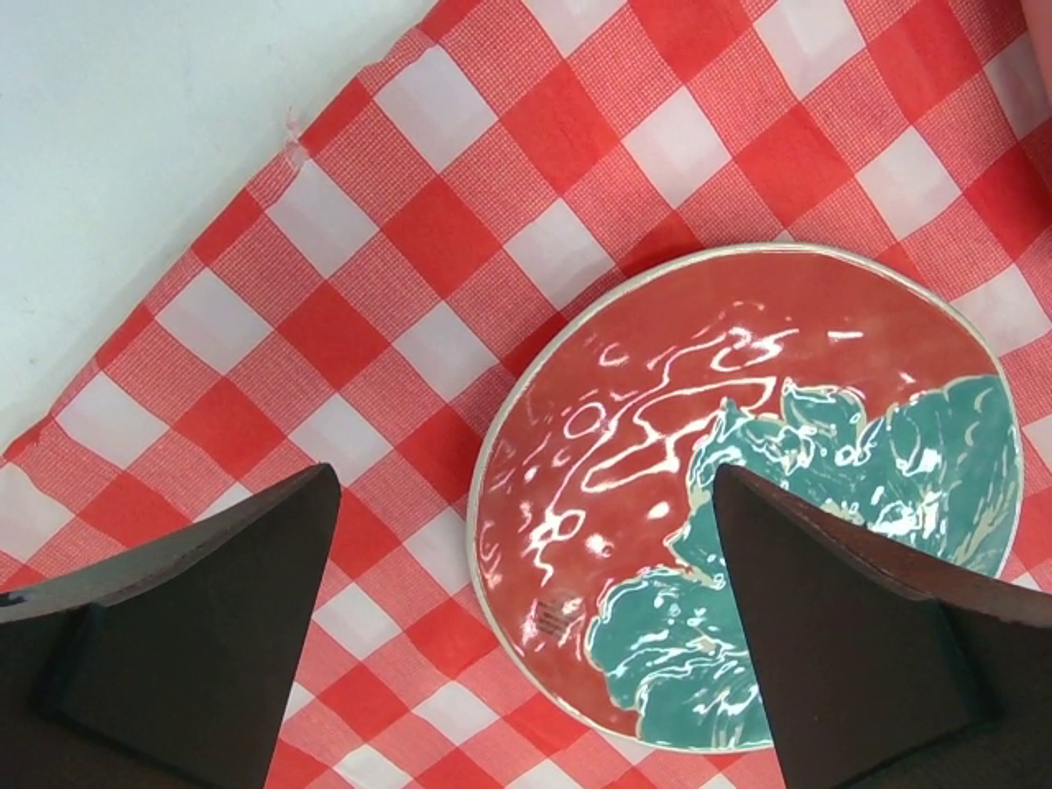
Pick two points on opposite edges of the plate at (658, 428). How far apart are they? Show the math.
Physical size: about 21.1 cm
Edge pixels: (513, 654), (957, 315)
Size in pixels = sqrt((957 - 513)^2 + (654 - 315)^2) = 559 px
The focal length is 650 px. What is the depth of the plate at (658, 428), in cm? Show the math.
Depth = focal length * physical size / size in pixels = 650 * 21.1 / 559 = 24.5 cm
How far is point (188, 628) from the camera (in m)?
0.086
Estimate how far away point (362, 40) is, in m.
0.222
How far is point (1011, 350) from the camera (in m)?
0.249
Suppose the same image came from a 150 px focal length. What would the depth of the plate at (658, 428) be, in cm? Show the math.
Depth = focal length * physical size / size in pixels = 150 * 21.1 / 559 = 5.7 cm
